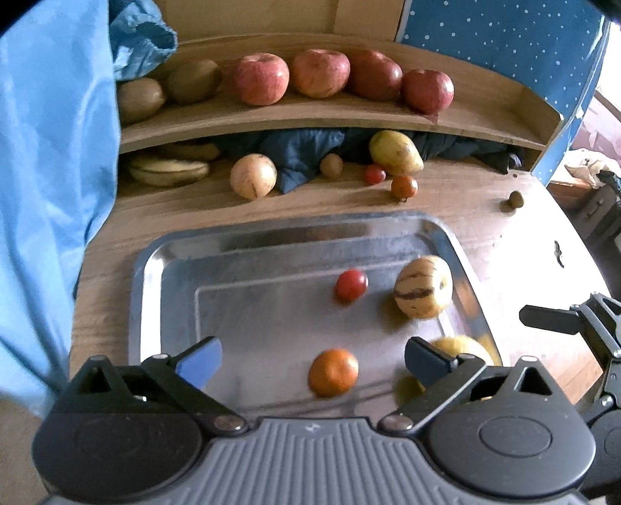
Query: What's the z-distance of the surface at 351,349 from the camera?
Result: 19.9 centimetres
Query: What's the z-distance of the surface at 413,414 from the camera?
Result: 6.3 centimetres
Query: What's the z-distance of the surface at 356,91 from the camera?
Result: 30.3 centimetres
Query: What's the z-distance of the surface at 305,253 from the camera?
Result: 24.3 centimetres
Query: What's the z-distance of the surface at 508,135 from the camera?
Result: 33.0 centimetres
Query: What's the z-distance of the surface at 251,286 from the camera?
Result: 21.7 centimetres
